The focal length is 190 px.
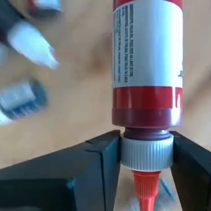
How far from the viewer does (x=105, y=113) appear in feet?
0.46

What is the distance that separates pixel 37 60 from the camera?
12.1 cm

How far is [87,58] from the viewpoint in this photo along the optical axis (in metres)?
0.13

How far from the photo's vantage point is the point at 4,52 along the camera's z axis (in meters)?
0.12

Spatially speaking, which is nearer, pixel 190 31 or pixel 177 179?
pixel 177 179

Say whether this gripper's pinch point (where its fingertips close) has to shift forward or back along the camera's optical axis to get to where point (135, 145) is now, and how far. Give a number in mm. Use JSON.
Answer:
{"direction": "back", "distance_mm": 23}

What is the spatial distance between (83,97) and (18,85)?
4.0cm

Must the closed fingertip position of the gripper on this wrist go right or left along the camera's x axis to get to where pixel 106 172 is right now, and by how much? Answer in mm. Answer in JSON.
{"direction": "left", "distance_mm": 23}

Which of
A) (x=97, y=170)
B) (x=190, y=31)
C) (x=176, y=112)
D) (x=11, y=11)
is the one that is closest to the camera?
(x=97, y=170)

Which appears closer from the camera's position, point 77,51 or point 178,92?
point 178,92

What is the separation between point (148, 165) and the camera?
83mm

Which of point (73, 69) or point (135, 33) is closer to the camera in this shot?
point (135, 33)

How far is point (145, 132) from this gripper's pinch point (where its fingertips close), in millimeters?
25

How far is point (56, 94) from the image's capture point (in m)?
0.14

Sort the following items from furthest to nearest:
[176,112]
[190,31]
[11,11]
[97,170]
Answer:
[190,31] → [11,11] → [176,112] → [97,170]

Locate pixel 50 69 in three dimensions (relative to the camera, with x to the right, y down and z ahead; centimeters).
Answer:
(-3.7, -2.5, 13.3)

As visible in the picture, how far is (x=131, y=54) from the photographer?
8.2cm

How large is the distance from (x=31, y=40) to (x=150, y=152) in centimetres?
9.2

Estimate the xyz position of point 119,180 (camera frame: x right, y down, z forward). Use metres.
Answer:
(0.011, 0.058, 0.148)

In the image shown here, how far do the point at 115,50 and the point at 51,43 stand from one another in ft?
0.20

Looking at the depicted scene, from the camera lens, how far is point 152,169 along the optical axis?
83 millimetres

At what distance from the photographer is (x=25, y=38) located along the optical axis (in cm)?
11.4

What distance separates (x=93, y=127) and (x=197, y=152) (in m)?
0.08

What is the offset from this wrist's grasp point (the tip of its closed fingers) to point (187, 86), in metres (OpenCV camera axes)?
(0.038, -0.033, 0.032)

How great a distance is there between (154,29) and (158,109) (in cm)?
3.4

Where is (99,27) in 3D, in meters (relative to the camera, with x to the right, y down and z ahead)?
(-0.004, -0.053, 0.130)

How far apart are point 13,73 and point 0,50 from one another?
0.74 inches
